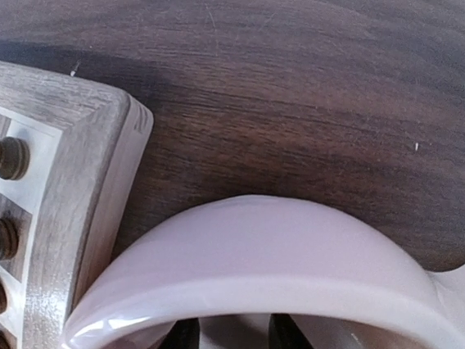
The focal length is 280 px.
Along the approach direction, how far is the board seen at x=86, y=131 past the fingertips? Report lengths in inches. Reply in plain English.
Approx. 0.9 inches.

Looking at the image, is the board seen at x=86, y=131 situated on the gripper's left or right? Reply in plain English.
For the board seen at x=86, y=131, it's left.

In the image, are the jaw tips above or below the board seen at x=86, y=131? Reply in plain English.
In the image, the jaw tips are below the board seen at x=86, y=131.

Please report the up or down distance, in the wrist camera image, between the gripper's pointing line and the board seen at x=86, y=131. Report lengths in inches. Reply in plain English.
Shift 2.6 inches up to line up.

